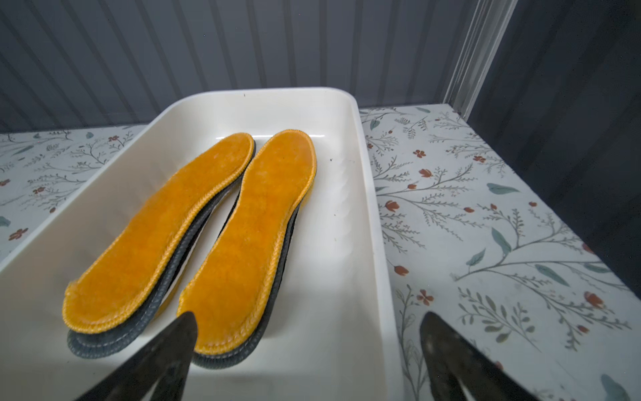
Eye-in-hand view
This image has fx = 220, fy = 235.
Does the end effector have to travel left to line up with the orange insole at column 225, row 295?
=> Yes
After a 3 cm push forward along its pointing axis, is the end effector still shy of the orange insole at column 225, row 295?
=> Yes
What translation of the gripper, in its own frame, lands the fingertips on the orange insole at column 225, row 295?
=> 5.9 cm left, 3.8 cm down, 4.7 cm forward
